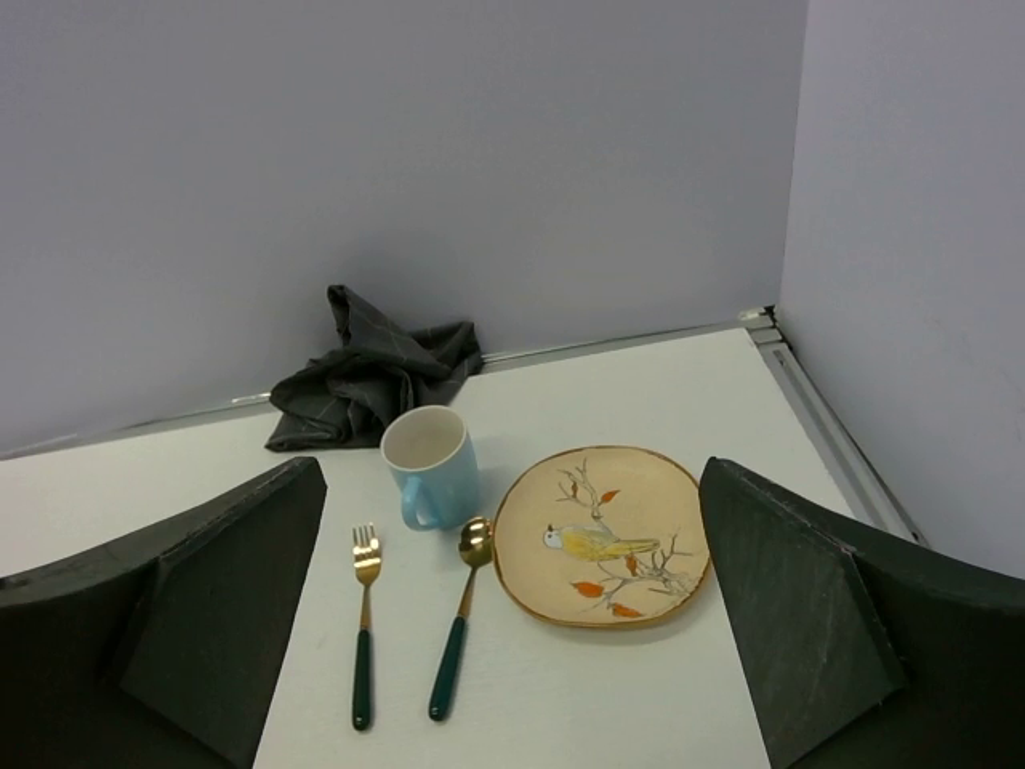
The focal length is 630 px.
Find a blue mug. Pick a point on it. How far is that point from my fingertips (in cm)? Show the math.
Where the fingertips would meet: at (507, 470), depth ~ 14.9 cm
Blue mug: at (446, 497), depth ~ 57.7 cm
Ahead = object depth - fingertip depth = 57.7 - 14.9 = 42.8 cm
Right of the fingertips ~ -5.6 cm
Down from the fingertips ~ 8.4 cm
Distance = sqrt(ahead**2 + right**2 + down**2) = sqrt(42.8**2 + (-5.6)**2 + 8.4**2) = 44.0 cm
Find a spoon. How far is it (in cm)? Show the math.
Location: (474, 537)
Edges: (444, 720), (480, 518)
Size in pixels = sqrt((480 - 444)**2 + (720 - 518)**2) = 205 px
Physical size ~ 17.3 cm
Distance = focal length * physical size / size in pixels = 630 * 17.3 / 205 = 53.2 cm
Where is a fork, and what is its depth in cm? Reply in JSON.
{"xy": [364, 537], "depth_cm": 62.8}
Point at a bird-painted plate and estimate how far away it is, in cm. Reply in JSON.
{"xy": [599, 532], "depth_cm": 56.9}
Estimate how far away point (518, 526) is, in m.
0.584
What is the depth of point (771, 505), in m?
0.107
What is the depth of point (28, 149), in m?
0.618
